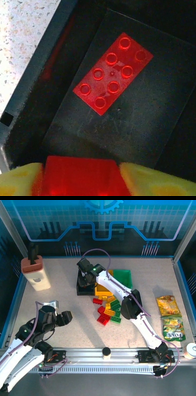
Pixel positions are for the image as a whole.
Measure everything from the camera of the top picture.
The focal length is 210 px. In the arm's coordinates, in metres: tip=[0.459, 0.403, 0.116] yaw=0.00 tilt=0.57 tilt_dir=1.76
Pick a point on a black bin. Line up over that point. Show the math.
Black bin: at (27, 110)
Spot straight below the gripper: (81, 173)
Gap right in the picture ≈ -0.036 m
Gap up in the picture ≈ 0.030 m
Picture right, in the arm's axes = (cos(yaw), sin(yaw)) = (cos(0.00), sin(0.00)) = (1.000, 0.000)
Picture up, in the arm's axes = (-sin(yaw), cos(yaw)) = (0.000, 1.000)
Move = gap right · picture right + gap up · picture up = -0.036 · (1.000, 0.000) + 0.030 · (0.000, 1.000) = (-0.036, 0.030) m
Target = tip + move = (0.459, 0.403) + (-0.036, 0.030) = (0.423, 0.433) m
Distance to move = √((-0.036)² + 0.030²) = 0.047 m
Lined up before the move (within 0.02 m)? 0.047 ≥ 0.02, so no
